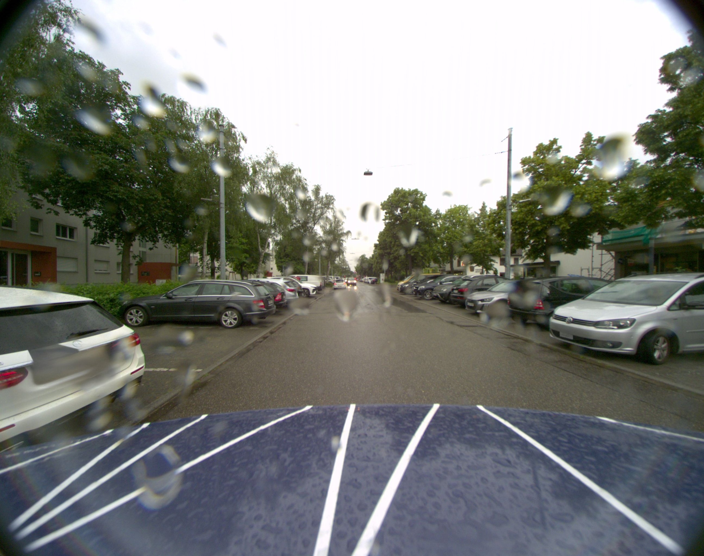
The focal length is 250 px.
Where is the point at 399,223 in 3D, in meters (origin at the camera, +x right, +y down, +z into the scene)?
(6.51, -8.05, 34.63)

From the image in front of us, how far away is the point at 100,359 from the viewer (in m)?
2.48

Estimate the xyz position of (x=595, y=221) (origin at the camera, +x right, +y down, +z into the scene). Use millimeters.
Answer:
(15406, -3768, 15723)

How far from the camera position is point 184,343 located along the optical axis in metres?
6.31

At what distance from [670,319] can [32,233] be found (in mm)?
31972

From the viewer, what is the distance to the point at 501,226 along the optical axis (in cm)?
1922

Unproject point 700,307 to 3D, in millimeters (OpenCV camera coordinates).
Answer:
(7042, 536, 5016)

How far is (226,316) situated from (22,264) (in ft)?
60.4

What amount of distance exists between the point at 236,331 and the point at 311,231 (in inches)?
1183

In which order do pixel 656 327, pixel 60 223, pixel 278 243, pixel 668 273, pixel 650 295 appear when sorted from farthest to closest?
1. pixel 278 243
2. pixel 60 223
3. pixel 668 273
4. pixel 650 295
5. pixel 656 327

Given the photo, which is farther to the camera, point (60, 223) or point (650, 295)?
point (60, 223)

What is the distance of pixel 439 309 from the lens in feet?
42.9

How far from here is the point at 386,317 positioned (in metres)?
10.5

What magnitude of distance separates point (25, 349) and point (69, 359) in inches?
11.0

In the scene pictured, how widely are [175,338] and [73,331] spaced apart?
4.70 metres

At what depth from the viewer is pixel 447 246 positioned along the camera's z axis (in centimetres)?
3728

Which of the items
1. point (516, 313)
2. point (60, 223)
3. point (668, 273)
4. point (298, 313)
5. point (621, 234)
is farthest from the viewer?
point (60, 223)

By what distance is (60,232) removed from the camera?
66.0 ft

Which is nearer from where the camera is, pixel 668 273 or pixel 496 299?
pixel 496 299

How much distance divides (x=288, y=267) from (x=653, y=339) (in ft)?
236

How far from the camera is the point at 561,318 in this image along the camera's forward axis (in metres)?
5.60

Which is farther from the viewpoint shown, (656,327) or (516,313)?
(516,313)

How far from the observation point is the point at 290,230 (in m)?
31.8
